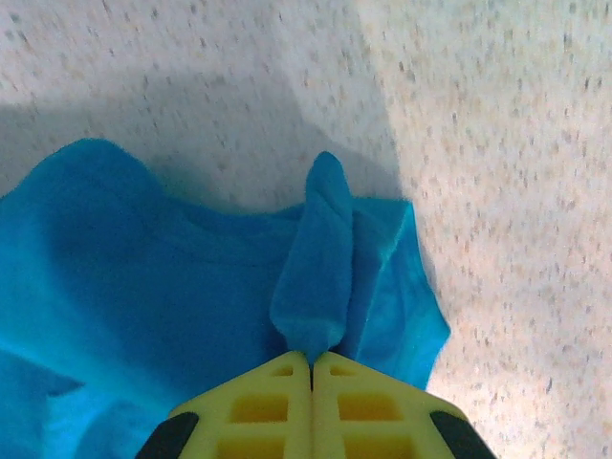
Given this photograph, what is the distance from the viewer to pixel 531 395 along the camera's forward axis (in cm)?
21.8

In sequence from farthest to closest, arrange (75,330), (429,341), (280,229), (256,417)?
(429,341) → (280,229) → (75,330) → (256,417)

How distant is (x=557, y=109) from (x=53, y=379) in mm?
309

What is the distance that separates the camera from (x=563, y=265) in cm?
20.9

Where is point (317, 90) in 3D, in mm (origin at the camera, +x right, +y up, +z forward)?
(6, 75, 197)

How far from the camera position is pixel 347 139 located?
7.87 inches

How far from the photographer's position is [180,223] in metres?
0.177

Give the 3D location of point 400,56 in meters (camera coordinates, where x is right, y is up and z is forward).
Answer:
(0.049, 0.092, 0.195)

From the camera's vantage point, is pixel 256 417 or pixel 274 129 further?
pixel 274 129

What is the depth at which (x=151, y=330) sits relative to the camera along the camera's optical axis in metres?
0.132

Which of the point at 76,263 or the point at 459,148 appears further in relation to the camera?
the point at 459,148

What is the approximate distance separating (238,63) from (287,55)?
0.026m

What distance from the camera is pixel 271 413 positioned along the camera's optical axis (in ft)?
0.238

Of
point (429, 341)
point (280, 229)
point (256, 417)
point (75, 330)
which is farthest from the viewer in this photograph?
point (429, 341)

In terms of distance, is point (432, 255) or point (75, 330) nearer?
point (75, 330)

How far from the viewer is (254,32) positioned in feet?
0.634

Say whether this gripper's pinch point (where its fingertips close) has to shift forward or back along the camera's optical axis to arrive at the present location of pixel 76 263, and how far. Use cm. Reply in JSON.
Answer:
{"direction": "forward", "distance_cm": 3.9}

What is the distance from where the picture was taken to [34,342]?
12.8cm

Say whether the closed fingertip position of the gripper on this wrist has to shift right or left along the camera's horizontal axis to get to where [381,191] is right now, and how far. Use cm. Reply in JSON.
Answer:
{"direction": "right", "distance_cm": 3.8}

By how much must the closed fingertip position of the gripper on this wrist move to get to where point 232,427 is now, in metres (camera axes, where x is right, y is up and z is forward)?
(-0.013, 0.003, -0.033)

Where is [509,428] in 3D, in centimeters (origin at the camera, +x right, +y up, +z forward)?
(12.0, -11.6, 22.0)

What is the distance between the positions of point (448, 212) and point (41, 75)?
0.229 metres

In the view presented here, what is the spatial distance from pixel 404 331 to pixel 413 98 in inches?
4.89

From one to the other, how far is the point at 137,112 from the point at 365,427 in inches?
7.69

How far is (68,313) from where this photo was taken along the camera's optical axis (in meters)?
0.127

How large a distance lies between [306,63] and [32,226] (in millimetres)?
145

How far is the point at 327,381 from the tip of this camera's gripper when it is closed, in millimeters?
20
